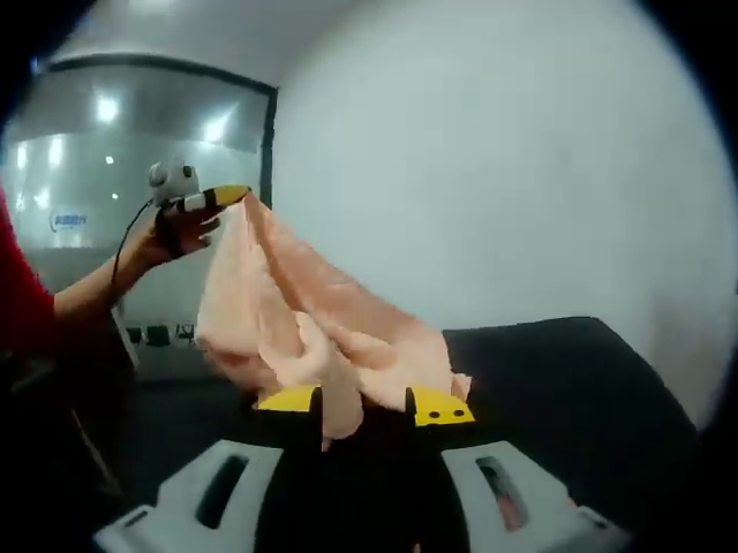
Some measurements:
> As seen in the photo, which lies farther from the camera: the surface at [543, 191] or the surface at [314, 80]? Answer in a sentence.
The surface at [314, 80], it's more distant.
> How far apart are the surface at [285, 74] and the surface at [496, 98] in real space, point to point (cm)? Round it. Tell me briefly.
About 144 centimetres, straight-line.
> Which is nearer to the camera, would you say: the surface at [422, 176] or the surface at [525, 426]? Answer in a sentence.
The nearer one is the surface at [525, 426].
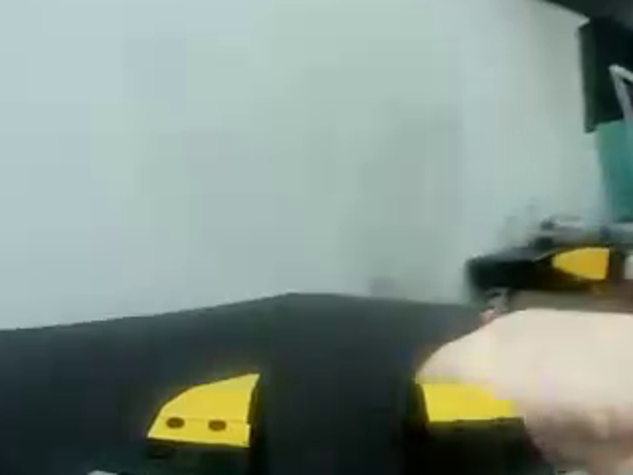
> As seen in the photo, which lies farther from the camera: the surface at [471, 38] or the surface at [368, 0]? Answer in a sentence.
The surface at [471, 38], it's more distant.
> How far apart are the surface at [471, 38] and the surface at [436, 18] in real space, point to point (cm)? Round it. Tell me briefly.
About 22 centimetres, straight-line.
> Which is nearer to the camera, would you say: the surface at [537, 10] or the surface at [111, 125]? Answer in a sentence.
The nearer one is the surface at [111, 125].
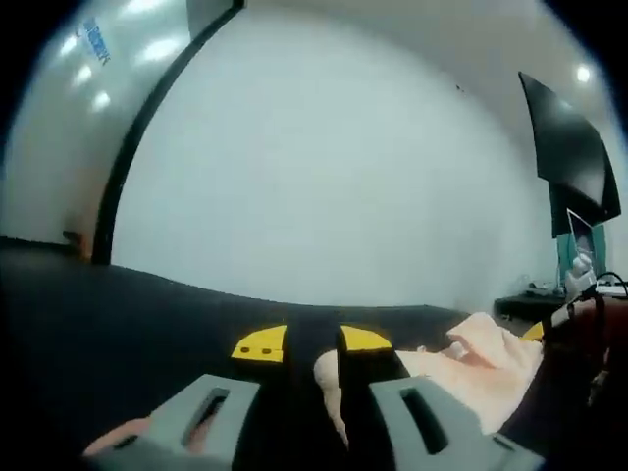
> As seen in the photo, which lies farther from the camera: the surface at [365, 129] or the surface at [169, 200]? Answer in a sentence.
The surface at [365, 129], it's more distant.
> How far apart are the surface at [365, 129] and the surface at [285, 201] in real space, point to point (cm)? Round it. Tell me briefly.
About 43 centimetres, straight-line.
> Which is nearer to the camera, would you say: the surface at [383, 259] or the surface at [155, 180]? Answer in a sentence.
The nearer one is the surface at [155, 180].
